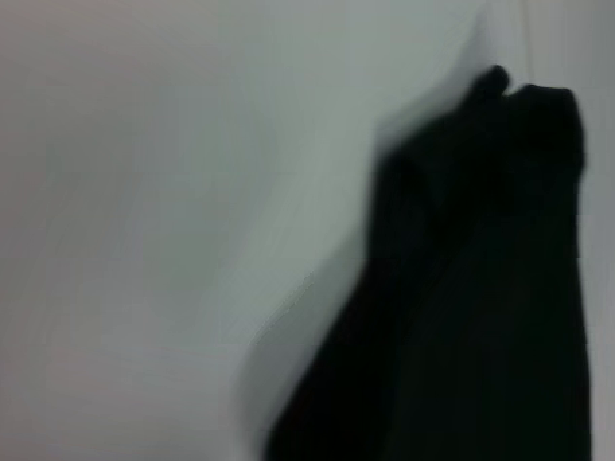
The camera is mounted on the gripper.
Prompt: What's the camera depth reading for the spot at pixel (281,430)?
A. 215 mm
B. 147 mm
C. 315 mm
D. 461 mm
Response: A

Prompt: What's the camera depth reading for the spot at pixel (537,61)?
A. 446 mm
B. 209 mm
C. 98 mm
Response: A

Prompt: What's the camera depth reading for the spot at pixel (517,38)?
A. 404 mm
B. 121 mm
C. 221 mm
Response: A

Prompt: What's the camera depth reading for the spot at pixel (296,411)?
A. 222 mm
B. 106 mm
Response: A

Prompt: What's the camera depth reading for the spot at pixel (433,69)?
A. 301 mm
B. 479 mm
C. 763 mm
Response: A

